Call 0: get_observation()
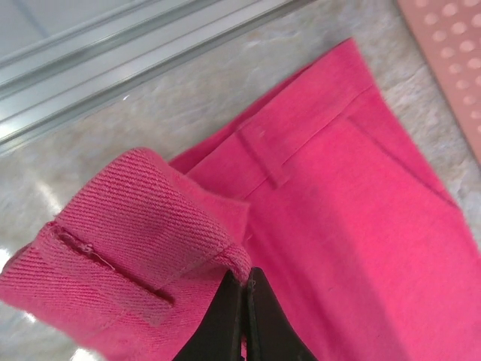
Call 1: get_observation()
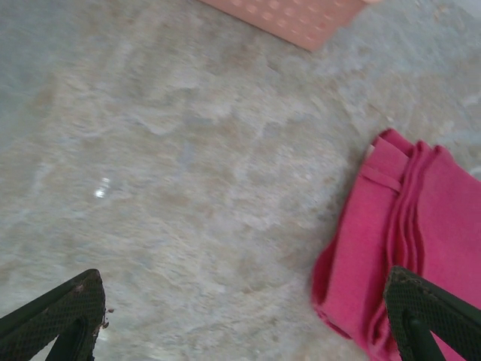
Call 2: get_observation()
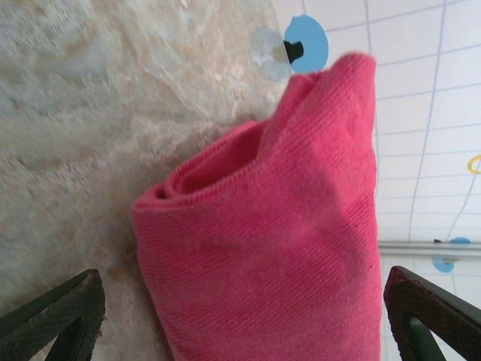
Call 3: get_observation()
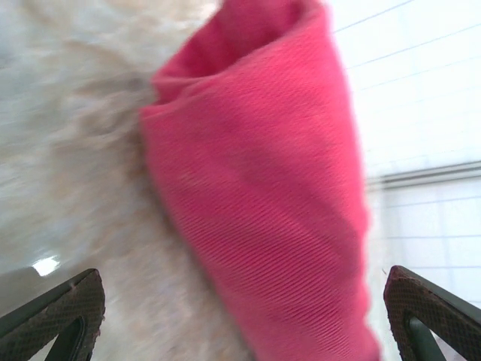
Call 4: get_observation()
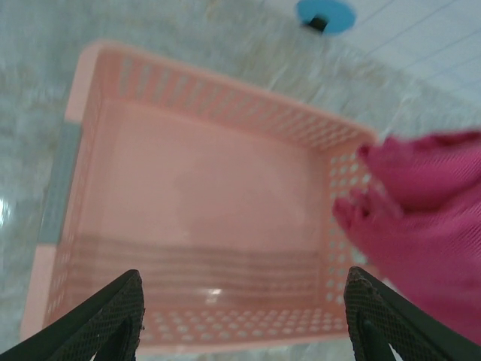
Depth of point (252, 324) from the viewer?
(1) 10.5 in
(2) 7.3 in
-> 1
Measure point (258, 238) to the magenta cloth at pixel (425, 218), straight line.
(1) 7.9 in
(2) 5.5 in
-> 1
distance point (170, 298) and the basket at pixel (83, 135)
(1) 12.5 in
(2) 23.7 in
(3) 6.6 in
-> 3
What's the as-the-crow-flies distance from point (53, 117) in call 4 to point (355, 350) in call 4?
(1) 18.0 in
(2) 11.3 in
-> 2
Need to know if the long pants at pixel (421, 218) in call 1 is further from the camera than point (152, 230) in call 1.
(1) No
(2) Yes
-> 2
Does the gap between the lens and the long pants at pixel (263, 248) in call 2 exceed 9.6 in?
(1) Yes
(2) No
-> 2
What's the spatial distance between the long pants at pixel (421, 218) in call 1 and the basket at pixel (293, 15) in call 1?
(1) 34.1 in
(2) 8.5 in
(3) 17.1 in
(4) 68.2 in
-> 2
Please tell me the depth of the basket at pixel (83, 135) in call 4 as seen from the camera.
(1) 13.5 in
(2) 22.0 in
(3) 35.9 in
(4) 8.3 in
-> 4
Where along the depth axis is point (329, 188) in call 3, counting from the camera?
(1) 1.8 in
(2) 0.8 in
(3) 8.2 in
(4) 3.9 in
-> 4
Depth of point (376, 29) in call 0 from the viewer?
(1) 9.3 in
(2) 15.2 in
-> 1
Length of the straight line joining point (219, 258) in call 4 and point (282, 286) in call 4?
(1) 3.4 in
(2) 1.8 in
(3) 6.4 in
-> 1
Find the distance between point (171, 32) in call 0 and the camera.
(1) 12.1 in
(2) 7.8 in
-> 2
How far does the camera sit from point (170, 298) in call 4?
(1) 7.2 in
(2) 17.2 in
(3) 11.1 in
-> 3
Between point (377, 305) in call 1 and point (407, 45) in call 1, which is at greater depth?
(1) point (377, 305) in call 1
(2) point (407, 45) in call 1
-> 2
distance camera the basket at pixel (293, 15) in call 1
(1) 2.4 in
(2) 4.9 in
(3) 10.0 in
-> 3
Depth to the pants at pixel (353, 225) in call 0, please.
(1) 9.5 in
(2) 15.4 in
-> 1
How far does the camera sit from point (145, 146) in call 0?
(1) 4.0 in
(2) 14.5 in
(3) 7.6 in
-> 3
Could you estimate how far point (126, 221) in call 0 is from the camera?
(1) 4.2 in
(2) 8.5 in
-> 1
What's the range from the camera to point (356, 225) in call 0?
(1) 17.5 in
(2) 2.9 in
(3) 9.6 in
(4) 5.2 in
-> 3
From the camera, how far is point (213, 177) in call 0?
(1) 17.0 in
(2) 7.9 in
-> 2
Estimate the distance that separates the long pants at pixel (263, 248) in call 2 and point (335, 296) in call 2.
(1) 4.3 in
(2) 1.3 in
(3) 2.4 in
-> 2
